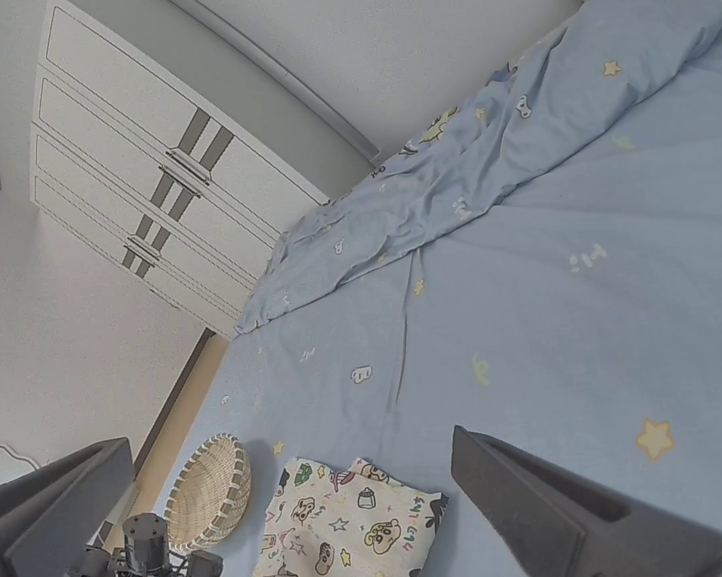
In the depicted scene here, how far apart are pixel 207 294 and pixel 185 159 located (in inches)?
40.45

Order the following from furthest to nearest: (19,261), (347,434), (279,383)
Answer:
(19,261) → (279,383) → (347,434)

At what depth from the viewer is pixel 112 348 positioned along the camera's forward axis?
2.936 m

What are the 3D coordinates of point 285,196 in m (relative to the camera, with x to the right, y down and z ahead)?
(-0.318, -0.398, 1.434)

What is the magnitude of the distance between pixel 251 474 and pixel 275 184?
3.677ft

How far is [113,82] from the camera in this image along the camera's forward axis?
1.066 metres

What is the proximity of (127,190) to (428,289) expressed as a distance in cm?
169.2

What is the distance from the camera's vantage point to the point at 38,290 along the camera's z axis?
99.33 inches

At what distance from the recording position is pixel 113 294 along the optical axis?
3.093 m

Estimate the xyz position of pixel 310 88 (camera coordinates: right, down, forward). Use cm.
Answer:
(-21.5, -97.5, 152.9)

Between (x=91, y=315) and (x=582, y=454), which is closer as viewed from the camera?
(x=582, y=454)

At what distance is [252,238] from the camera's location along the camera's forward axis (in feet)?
5.459

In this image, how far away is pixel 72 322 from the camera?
106.46 inches

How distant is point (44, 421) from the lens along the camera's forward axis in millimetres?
2242

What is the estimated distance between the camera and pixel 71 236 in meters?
2.881

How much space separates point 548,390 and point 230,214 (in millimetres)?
1520

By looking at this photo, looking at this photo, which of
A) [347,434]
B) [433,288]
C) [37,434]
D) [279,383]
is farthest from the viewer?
[37,434]

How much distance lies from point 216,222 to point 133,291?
242.4 centimetres

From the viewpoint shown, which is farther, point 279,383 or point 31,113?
point 31,113

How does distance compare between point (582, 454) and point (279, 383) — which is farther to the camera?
point (279, 383)

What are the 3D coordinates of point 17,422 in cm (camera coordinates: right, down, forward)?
(-300.9, 129.8, 205.1)

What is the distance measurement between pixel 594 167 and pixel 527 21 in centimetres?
117.3

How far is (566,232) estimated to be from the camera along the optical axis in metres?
0.479
